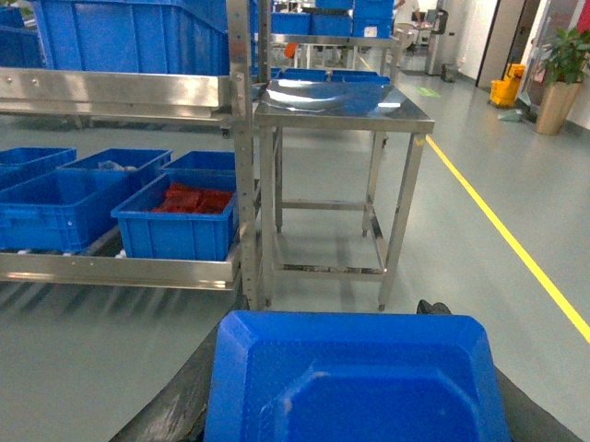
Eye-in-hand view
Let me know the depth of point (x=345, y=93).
148.3 centimeters

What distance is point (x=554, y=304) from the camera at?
164.4 centimeters

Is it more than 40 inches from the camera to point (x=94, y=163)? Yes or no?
yes

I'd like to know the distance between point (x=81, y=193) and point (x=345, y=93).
117.8 centimeters

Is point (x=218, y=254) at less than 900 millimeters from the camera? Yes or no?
no

